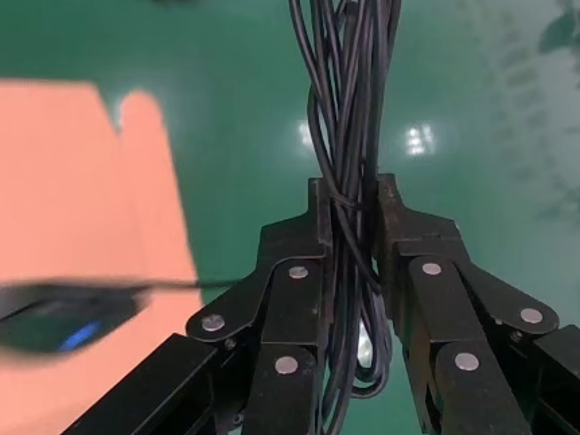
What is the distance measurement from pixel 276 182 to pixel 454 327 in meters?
0.689

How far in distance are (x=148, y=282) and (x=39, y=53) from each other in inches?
10.35

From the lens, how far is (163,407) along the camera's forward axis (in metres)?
0.085

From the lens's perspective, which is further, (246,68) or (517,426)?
(246,68)

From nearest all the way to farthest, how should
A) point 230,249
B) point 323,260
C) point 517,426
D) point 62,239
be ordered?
1. point 517,426
2. point 323,260
3. point 62,239
4. point 230,249

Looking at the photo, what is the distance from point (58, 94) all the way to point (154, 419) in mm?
527

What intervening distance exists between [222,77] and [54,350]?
0.421 metres

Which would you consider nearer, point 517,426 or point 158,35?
point 517,426

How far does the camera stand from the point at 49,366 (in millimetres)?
480

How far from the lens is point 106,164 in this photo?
566 millimetres

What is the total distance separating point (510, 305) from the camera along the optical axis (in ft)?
0.342

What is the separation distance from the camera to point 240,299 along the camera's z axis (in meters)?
0.109

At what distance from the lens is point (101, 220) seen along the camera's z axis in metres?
0.546

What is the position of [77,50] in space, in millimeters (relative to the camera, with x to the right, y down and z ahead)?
(-229, -181, 634)

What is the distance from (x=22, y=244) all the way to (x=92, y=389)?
0.437ft

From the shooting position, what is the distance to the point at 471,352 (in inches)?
3.58

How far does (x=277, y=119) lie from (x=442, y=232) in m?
0.718

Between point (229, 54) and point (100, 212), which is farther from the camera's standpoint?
point (229, 54)

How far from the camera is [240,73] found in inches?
31.54

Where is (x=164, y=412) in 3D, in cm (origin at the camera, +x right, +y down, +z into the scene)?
(-1.8, 2.8, 8.5)

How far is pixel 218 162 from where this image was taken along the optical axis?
72.0cm

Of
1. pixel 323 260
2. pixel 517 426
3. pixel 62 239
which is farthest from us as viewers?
pixel 62 239

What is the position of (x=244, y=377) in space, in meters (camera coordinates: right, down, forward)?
(-0.008, 0.028, 0.104)
